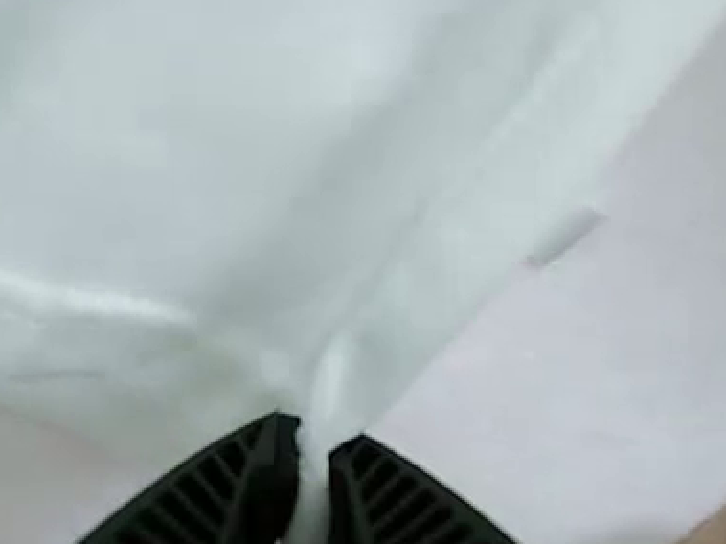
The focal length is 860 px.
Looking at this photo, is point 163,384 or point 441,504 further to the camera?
point 163,384

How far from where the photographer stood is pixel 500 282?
156mm

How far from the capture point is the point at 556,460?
0.177 meters

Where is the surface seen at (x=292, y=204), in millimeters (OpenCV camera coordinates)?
(-12, -11, 143)

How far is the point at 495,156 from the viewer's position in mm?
146

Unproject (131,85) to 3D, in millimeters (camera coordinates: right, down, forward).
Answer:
(-35, -28, 131)

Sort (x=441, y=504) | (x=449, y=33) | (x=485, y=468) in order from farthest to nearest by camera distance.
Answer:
(x=485, y=468) > (x=449, y=33) > (x=441, y=504)

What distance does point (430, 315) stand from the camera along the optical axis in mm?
153

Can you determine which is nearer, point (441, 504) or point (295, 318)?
point (441, 504)

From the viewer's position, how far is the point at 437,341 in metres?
0.157

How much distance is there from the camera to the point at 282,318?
15.0 cm

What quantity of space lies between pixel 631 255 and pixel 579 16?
45mm

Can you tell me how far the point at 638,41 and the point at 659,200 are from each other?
0.029m

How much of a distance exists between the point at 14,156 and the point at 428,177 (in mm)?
66

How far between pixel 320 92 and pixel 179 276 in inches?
1.54

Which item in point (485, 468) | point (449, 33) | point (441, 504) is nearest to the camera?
point (441, 504)

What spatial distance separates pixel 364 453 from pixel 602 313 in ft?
0.198

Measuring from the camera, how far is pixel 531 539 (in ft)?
0.612

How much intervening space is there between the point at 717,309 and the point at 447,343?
5.3 centimetres

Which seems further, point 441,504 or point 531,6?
point 531,6

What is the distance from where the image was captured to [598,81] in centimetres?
14.2

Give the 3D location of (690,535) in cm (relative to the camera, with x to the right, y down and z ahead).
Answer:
(7.5, 6.1, 19.7)

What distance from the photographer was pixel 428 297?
152mm
